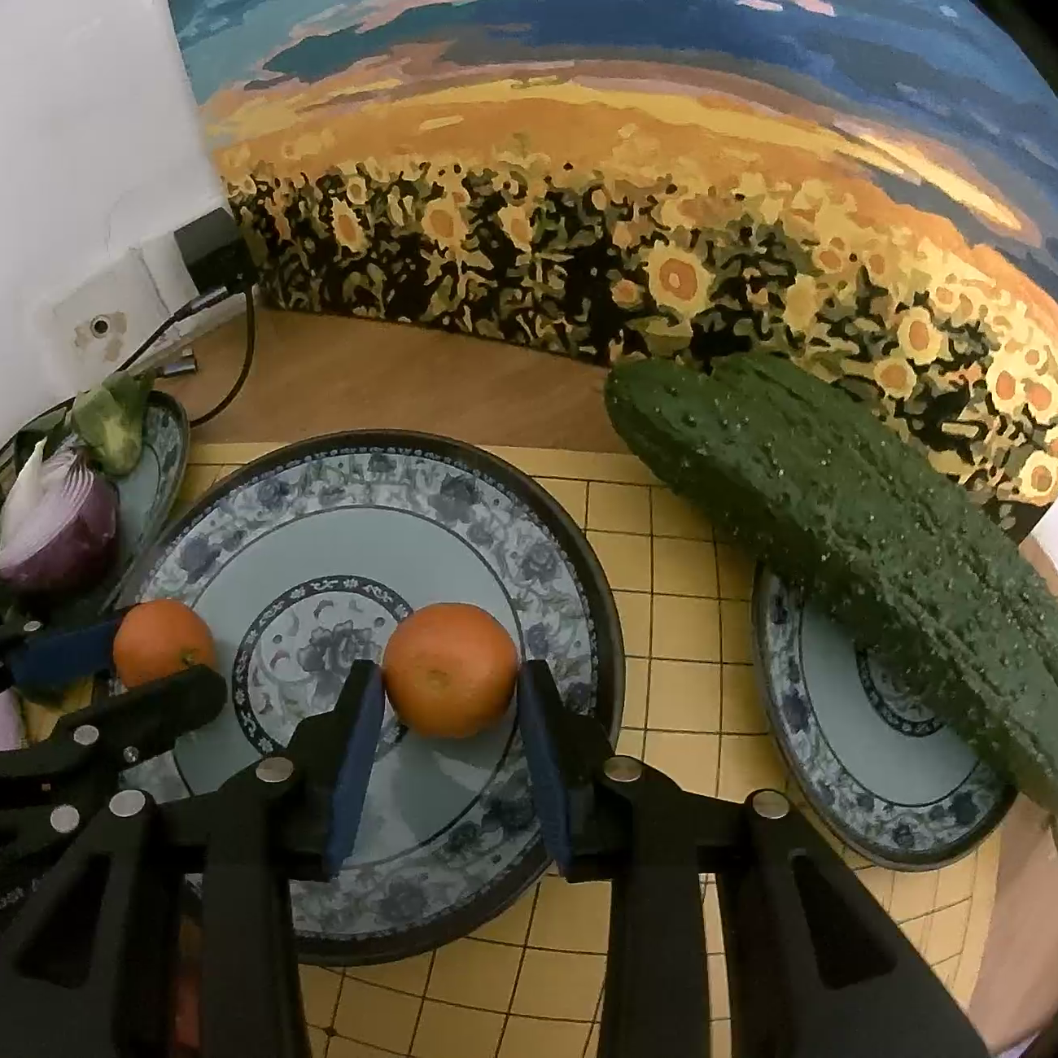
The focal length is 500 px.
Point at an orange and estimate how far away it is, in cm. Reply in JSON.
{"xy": [452, 659], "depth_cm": 11.4}
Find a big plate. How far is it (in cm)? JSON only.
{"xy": [302, 560], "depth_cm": 17.6}
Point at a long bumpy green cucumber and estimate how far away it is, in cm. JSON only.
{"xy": [790, 468], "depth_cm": 11.1}
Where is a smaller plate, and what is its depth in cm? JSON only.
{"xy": [836, 688], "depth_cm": 11.9}
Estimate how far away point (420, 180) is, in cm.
18.8
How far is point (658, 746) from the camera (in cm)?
12.8
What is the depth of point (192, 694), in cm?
12.5
